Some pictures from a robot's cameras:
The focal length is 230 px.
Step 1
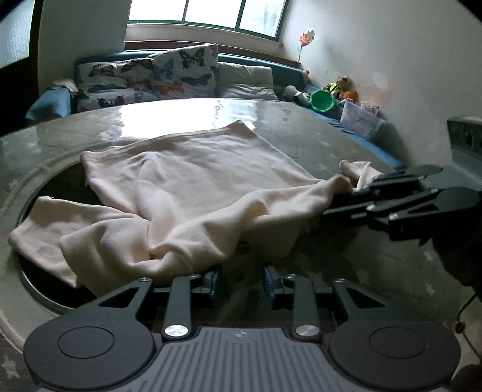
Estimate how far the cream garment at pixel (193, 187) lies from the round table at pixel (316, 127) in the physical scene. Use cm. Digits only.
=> 44.2
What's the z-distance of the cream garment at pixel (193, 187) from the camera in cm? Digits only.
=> 25.8
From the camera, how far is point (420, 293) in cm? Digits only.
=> 20.6
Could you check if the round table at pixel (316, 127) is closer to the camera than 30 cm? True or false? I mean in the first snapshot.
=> False.
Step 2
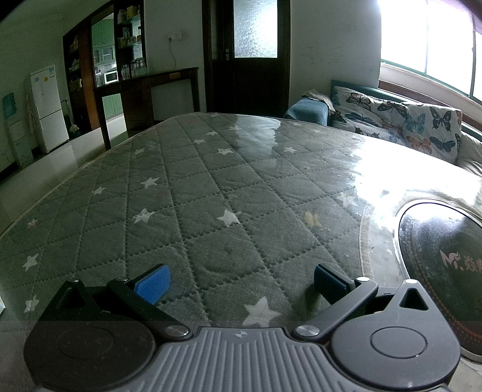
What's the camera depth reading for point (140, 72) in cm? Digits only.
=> 201.7
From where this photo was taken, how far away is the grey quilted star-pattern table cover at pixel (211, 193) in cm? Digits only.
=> 25.8
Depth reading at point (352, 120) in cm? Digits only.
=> 137.2
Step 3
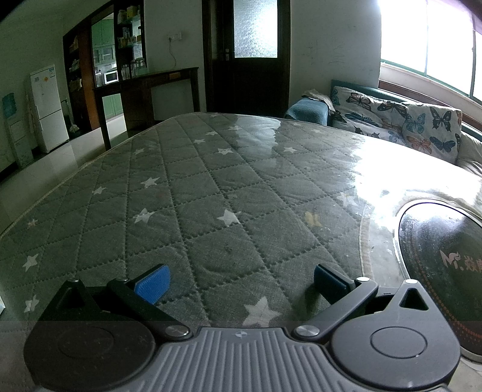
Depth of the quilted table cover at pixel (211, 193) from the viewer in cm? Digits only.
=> 25.8
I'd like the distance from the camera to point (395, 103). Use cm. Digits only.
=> 126.3
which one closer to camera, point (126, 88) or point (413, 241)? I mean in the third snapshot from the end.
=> point (413, 241)
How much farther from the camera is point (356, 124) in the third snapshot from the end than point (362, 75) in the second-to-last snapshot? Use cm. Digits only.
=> 29.3
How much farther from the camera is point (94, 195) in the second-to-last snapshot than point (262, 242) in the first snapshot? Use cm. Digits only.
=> 8.7
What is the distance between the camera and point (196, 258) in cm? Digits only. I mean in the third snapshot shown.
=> 18.3
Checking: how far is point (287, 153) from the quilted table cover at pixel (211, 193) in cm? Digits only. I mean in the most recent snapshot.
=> 15.7
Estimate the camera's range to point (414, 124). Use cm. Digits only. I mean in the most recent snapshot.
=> 123.3
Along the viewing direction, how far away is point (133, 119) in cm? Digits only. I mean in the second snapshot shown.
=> 265.0
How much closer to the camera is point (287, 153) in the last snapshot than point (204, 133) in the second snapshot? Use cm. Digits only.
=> 9.0
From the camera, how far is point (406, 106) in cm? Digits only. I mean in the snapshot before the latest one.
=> 123.4
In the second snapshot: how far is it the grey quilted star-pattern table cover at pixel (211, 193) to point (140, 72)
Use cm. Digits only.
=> 266.0
